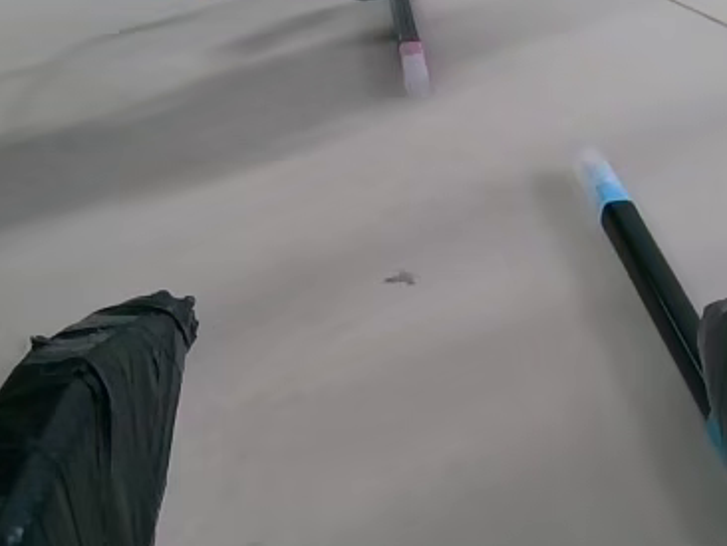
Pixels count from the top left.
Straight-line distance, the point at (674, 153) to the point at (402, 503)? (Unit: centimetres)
16.6 centimeters
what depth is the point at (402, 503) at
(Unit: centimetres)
17.7 centimeters
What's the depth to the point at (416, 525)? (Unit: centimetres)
17.3 centimeters
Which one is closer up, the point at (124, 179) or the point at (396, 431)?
the point at (396, 431)
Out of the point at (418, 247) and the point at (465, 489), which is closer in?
the point at (465, 489)
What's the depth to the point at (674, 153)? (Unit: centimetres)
27.2 centimeters
